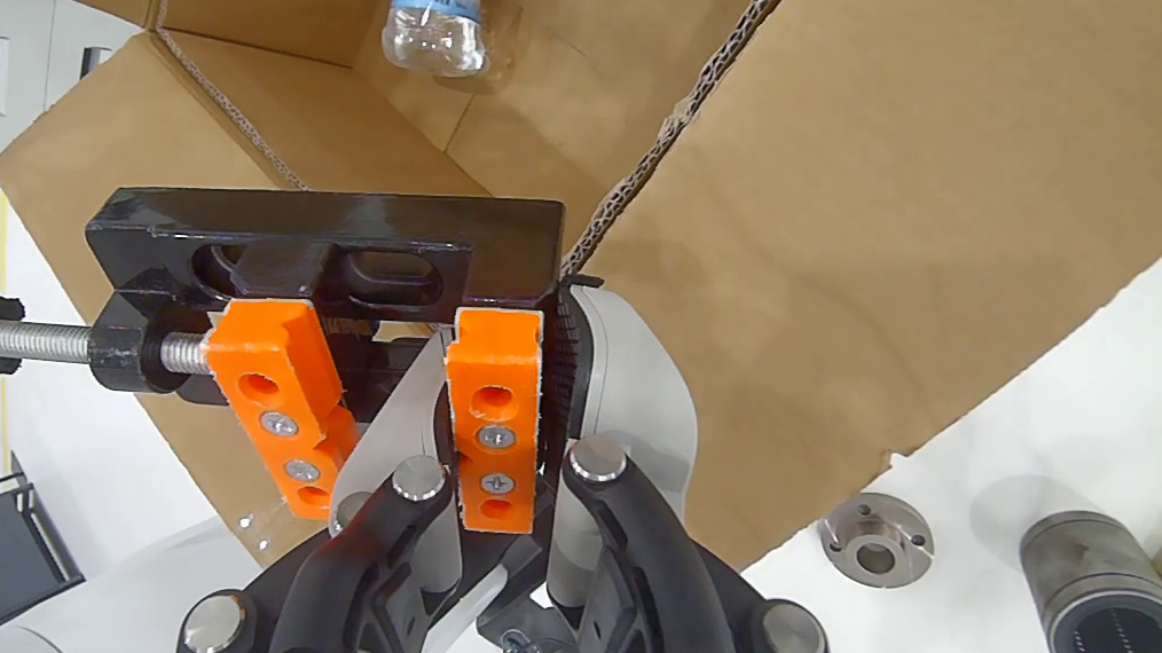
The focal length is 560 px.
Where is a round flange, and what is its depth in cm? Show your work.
Pixel: (878, 539)
Edges: (836, 566), (922, 518)
Apparent span = sqrt((922 - 836)^2 + (566 - 518)^2) = 98 px
Actual span ≈ 5.2 cm
Depth = focal length * actual span / apparent span = 560 * 5.2 / 98 = 29.7 cm
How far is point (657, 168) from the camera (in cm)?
17.8
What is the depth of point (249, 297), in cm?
10.1
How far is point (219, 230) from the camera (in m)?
0.11
